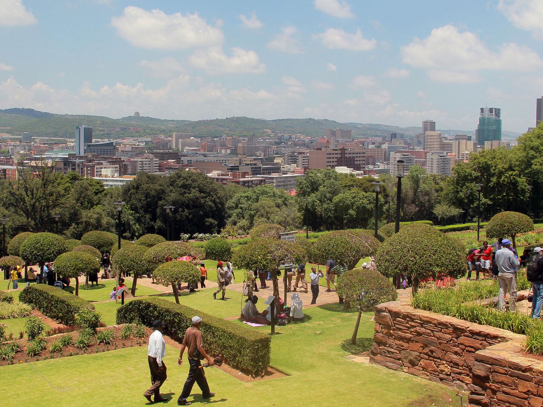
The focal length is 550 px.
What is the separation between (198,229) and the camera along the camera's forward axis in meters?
49.4

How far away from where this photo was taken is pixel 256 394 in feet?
27.9

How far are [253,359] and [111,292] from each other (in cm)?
956

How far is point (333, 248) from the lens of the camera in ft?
53.6

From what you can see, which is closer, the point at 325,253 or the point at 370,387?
the point at 370,387

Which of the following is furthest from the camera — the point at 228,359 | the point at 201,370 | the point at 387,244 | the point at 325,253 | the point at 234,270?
the point at 234,270

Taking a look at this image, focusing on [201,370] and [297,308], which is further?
[297,308]

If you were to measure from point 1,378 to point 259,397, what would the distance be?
14.3 feet

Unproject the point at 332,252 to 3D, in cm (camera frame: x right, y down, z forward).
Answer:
(180, 146, 1633)

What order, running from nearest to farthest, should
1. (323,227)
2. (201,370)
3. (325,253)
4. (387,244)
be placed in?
(201,370)
(387,244)
(325,253)
(323,227)

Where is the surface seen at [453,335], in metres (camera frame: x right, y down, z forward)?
(3.07, 2.22, 9.23)

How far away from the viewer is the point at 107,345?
442 inches

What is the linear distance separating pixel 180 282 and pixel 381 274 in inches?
236

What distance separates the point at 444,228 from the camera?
110ft

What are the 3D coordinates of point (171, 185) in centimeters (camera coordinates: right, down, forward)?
(-897, -164, 4939)

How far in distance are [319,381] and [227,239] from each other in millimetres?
25011

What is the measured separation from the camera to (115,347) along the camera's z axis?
36.5 ft

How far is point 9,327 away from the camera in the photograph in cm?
1312

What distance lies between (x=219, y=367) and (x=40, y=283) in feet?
28.9

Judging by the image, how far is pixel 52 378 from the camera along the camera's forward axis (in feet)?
30.1

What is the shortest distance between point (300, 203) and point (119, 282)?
3103cm

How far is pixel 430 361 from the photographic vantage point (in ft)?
31.5

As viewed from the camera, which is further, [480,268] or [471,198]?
[471,198]
